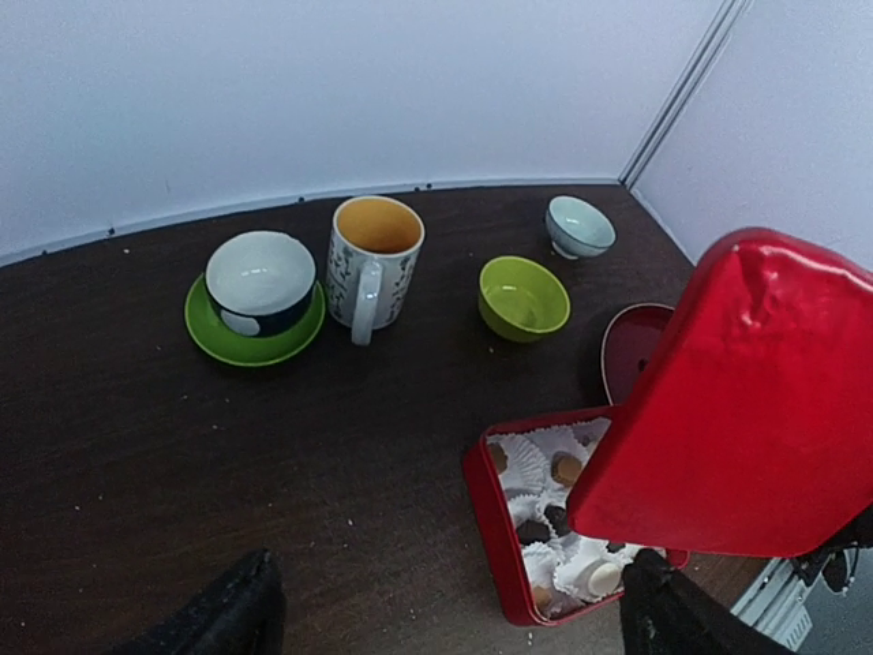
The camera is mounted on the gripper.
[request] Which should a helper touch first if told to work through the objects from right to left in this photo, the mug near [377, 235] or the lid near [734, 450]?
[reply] the lid
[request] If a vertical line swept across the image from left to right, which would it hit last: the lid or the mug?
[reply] the lid
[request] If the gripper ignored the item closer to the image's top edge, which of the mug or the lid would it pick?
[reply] the lid
